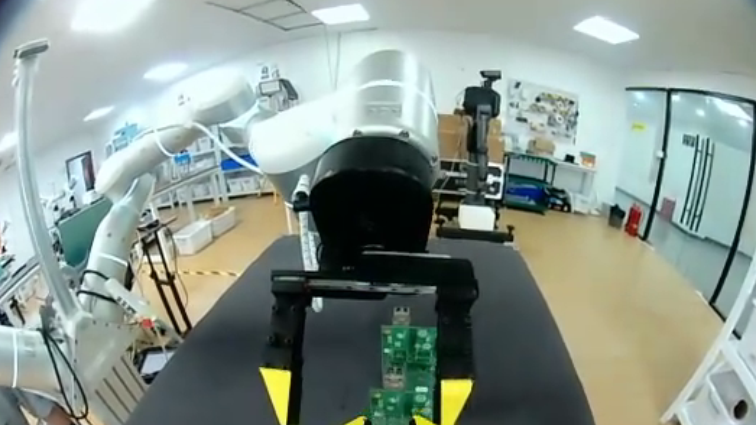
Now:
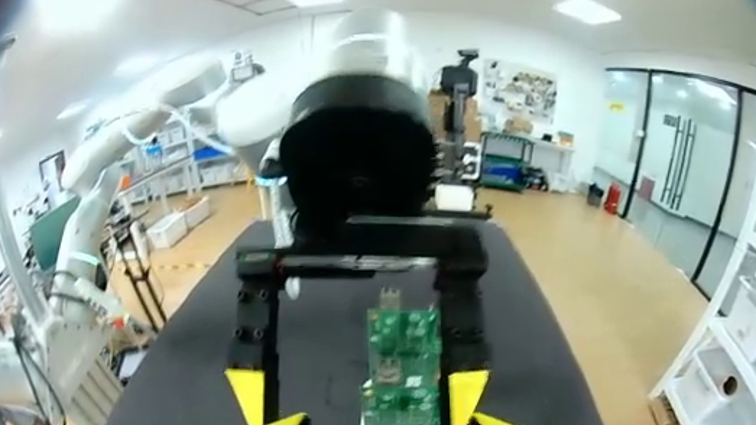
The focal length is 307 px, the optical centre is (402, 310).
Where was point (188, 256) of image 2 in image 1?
[213, 264]
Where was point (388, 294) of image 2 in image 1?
[399, 312]
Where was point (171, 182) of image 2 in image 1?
[197, 190]
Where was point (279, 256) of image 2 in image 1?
[307, 279]
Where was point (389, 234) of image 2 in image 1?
[399, 263]
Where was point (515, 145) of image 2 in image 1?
[537, 165]
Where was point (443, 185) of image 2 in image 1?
[465, 206]
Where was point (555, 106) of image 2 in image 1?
[577, 126]
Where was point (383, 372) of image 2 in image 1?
[390, 377]
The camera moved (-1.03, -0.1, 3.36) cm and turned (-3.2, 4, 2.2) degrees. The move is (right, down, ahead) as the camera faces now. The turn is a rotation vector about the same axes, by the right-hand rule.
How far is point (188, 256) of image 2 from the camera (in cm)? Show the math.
In image 1: (213, 264)
Lens distortion: too large to triangulate
Estimated depth ≈ 226.6 cm
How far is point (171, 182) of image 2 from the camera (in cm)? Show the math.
In image 1: (197, 190)
Lens distortion: too large to triangulate
Estimated depth ≈ 385.5 cm
